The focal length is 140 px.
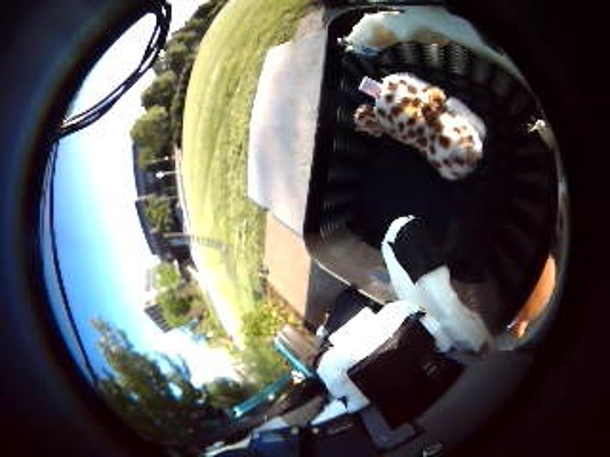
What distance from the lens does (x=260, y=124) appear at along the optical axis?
1.294 feet

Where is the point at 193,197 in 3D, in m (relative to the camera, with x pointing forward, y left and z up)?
(4.086, 3.721, 0.934)

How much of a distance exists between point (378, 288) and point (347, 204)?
0.473 feet

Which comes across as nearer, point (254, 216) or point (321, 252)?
point (321, 252)

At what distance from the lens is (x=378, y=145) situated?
0.705 ft

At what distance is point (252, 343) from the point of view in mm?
1474

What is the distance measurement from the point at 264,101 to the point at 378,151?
38.8 cm

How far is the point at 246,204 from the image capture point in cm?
175.0

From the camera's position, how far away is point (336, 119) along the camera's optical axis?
146mm

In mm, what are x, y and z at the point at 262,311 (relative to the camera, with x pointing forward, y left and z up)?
(1864, 607, -1263)

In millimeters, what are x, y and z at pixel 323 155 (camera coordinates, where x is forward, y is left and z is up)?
(155, -22, 80)

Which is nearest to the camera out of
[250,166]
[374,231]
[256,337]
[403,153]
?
[403,153]

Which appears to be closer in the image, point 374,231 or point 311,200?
point 311,200

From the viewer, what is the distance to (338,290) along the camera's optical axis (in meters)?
1.126

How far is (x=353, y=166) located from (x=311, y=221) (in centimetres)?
11.5

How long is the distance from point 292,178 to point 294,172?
1.7 centimetres

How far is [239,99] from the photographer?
1.342 meters

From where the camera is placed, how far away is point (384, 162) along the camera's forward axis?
218 millimetres

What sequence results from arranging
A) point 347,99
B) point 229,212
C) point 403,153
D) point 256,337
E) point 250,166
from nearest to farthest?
point 347,99 → point 403,153 → point 250,166 → point 256,337 → point 229,212

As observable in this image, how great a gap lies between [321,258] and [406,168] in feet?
0.655

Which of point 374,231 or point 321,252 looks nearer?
point 321,252

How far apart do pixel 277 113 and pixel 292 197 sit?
0.806ft

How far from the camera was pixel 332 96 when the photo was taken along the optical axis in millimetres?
126
